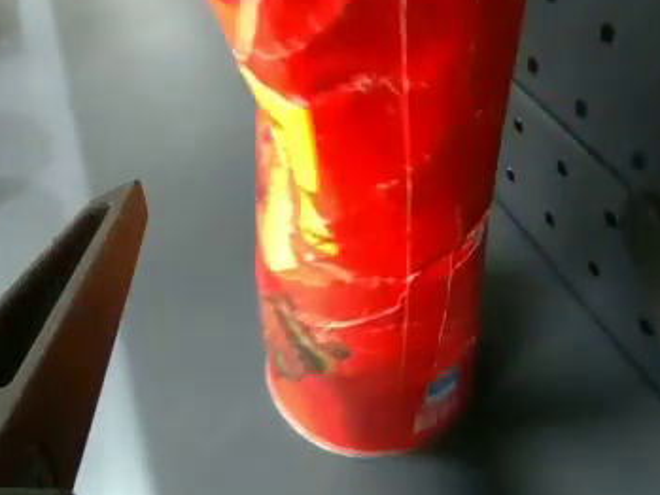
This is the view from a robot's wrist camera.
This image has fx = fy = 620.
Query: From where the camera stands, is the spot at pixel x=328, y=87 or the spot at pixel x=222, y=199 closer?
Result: The spot at pixel x=328, y=87.
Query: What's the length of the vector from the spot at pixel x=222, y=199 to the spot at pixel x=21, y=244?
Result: 8.5 cm.
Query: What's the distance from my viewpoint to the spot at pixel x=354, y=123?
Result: 9.6 cm.
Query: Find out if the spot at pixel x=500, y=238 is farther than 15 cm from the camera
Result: Yes.
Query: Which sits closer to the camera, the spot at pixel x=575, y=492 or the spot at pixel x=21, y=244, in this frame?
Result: The spot at pixel x=575, y=492.
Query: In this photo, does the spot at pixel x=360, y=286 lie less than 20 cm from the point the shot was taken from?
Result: Yes.
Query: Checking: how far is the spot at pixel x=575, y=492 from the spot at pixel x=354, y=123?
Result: 14.5 cm.
